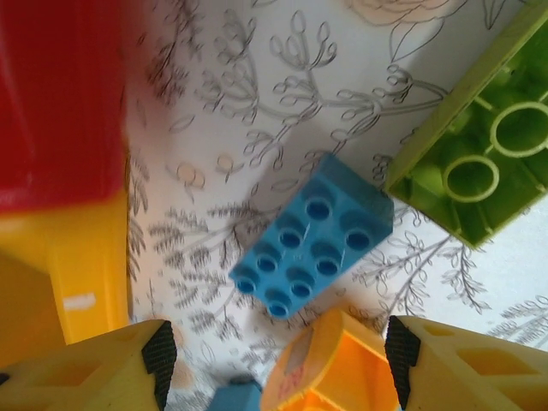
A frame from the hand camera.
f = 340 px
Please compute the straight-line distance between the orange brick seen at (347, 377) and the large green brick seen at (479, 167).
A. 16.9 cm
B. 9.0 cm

B

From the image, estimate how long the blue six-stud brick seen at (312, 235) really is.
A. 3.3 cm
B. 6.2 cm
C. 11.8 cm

B

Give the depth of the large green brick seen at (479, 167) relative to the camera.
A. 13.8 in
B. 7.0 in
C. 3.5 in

C

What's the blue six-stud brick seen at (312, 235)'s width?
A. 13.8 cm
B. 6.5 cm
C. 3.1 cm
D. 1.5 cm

C

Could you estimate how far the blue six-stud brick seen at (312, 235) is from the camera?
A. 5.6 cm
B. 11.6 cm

B

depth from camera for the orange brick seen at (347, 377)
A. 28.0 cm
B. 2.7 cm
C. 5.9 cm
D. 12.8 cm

D

